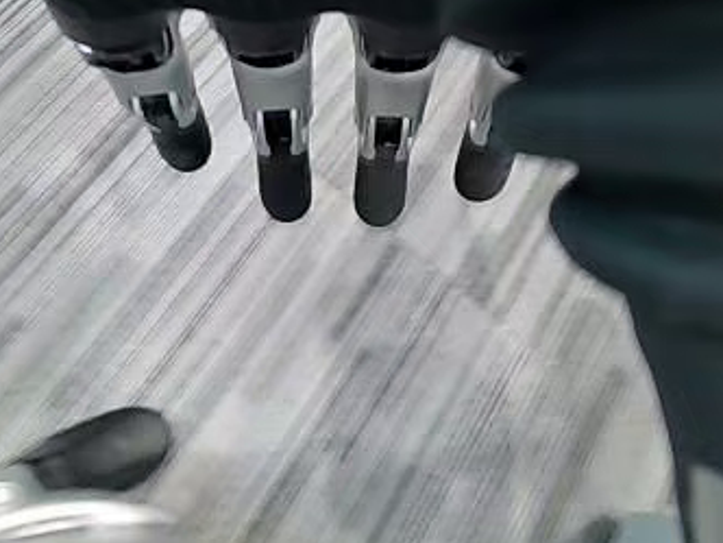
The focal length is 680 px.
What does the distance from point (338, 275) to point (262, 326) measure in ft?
0.271

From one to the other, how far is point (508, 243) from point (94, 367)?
15.55 inches

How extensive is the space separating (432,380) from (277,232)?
0.193 m

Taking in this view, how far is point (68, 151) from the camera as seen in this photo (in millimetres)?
553

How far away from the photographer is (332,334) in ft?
1.939

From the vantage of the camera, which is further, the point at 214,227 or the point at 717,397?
the point at 214,227

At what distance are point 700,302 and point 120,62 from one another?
0.343ft

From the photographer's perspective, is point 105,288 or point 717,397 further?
point 105,288

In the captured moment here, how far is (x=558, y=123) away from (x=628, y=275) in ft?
0.061

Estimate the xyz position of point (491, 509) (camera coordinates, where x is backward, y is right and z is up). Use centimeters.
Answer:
(-61.0, 11.7, -21.6)

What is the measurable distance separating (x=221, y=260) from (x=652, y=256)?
528mm

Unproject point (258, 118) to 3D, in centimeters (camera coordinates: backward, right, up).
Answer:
(-16.3, -2.5, 3.6)

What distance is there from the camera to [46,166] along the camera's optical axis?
21.52 inches

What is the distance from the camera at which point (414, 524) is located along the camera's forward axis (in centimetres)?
58.1

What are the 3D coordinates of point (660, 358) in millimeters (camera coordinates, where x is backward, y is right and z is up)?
(-76, 33, -10)

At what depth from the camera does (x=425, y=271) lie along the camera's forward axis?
0.633 m

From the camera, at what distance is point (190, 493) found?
0.528 meters

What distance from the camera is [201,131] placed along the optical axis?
173 millimetres

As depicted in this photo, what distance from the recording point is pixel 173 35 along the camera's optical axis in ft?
0.395

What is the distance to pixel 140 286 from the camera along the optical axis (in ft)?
1.800

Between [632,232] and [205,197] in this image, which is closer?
[632,232]
